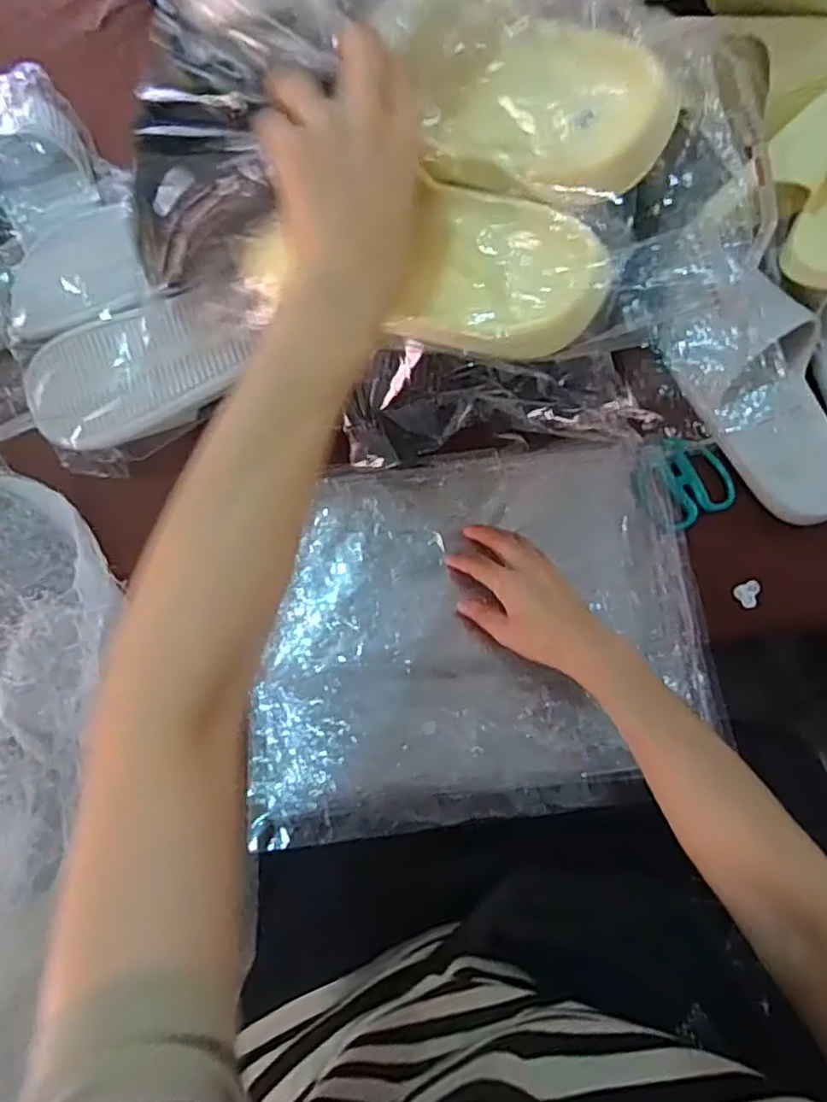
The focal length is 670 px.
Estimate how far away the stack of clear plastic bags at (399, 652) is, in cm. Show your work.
Edges: (250, 721), (725, 721)
Actual span ≈ 42.1 cm
Span in the image = 725 − 250 = 475 px
Depth = focal length × actual span ÷ span in the image = 670 × 42.1 ÷ 475 = 59.4 cm
